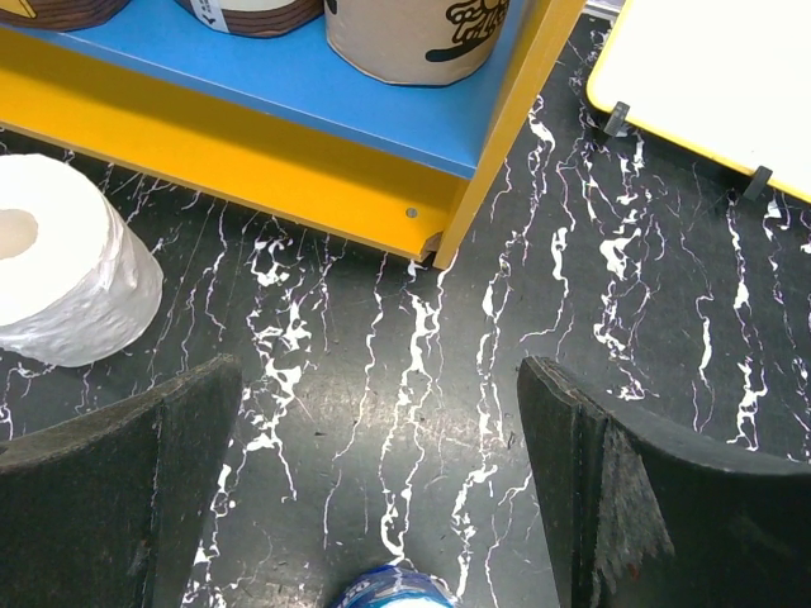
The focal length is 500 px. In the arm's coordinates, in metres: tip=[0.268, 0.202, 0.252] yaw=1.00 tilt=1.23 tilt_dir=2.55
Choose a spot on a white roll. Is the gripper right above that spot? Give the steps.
White roll: at (80, 279)
Where the gripper would land: (364, 438)
Error right in the picture ≈ -0.164 m
Error up in the picture ≈ 0.076 m
Picture right, in the arm's axes = (cos(yaw), sin(yaw)) = (cos(1.00), sin(1.00)) = (0.540, 0.841)
Picture up, in the arm's axes = (-sin(yaw), cos(yaw)) = (-0.841, 0.540)
Move = error right · picture right + error up · picture up = -0.164 · (0.540, 0.841) + 0.076 · (-0.841, 0.540) = (-0.152, -0.097) m
Target = tip + move = (0.268, 0.202) + (-0.152, -0.097) = (0.116, 0.105) m
Length of the move = √((-0.152)² + (-0.097)²) = 0.180 m
Lined up (within 0.02 m)? 0.180 ≥ 0.02, so no
